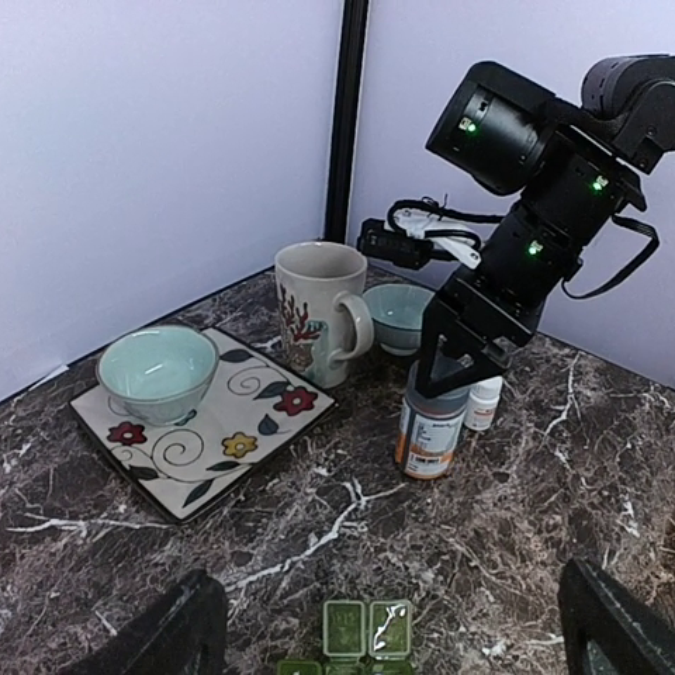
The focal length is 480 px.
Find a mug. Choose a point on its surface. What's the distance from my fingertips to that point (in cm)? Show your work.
Where the fingertips would meet: pixel (395, 595), depth ≈ 9.2 cm
Mug: pixel (312, 288), depth ≈ 44.2 cm
Ahead = object depth - fingertip depth = 44.2 - 9.2 = 35.0 cm
Right of the fingertips ≈ -6.8 cm
Down from the fingertips ≈ -10.1 cm
Straight-line distance = √(ahead² + right² + down²) = √(35.0² + (-6.8)² + (-10.1)²) = 37.1 cm
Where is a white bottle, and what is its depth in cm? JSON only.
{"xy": [484, 397], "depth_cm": 46.8}
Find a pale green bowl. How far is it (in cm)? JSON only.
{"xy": [159, 369], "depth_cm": 44.9}
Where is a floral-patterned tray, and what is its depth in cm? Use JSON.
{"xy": [259, 407], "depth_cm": 47.3}
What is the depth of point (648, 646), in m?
0.056
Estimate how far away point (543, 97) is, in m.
0.246
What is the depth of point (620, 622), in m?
0.064
